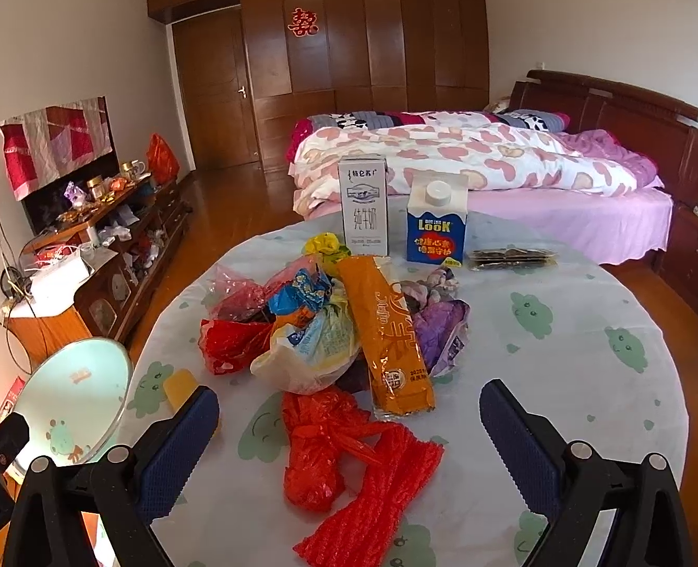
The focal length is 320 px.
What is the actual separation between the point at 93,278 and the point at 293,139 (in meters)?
1.43

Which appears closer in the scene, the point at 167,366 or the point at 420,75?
the point at 167,366

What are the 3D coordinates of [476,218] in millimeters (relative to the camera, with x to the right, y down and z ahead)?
(204, -105, 483)

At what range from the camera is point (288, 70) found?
2725mm

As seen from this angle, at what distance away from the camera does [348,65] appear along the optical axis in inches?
109.06

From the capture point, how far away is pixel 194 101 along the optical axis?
3.13 meters

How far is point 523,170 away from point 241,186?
2.59 m

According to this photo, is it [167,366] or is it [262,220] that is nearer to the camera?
[167,366]

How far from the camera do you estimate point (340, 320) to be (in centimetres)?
23.4

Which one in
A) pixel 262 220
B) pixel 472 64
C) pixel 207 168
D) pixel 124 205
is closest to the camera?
pixel 124 205

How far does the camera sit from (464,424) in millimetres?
216

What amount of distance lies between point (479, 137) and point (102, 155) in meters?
2.06

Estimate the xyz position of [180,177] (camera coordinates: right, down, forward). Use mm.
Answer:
(-1992, -1277, 3323)

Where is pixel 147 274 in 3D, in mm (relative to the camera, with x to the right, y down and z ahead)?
(-1045, -58, 1447)

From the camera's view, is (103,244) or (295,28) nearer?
(103,244)

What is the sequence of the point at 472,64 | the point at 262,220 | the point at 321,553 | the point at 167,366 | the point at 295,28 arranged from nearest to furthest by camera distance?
the point at 321,553, the point at 167,366, the point at 262,220, the point at 295,28, the point at 472,64

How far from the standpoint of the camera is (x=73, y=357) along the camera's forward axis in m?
0.32

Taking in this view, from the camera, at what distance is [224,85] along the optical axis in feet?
10.14

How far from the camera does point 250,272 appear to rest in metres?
0.40

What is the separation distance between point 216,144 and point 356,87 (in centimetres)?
182.7

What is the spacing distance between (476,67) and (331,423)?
409.0 cm

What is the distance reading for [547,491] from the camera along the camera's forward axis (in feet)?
0.18

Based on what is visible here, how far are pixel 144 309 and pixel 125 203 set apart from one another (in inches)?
24.72
